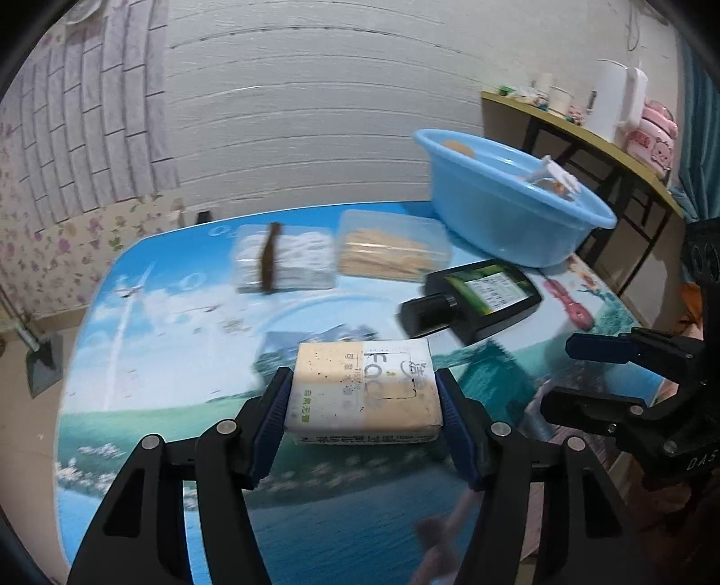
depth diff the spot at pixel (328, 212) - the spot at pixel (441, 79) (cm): -27.4
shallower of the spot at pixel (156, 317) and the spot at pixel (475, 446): spot at pixel (475, 446)
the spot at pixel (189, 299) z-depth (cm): 18.7
